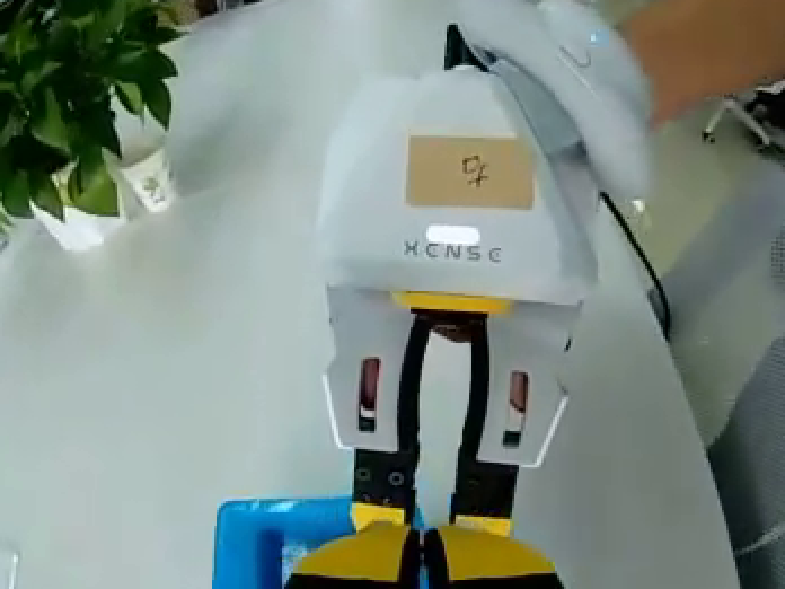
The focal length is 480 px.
Reply with right or left: which side of the potted plant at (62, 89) is the blue container at (262, 535) on in the image?
right
Moving the potted plant horizontally to reach the tan sticker: right or left?
right
If the robot picked up the blue container at (262, 535), which way would it have to carry it in the image to reach the potted plant, down or up?
up
If someone slid the tan sticker over to the blue container at (262, 535), would it travel up or down in the frame?
down
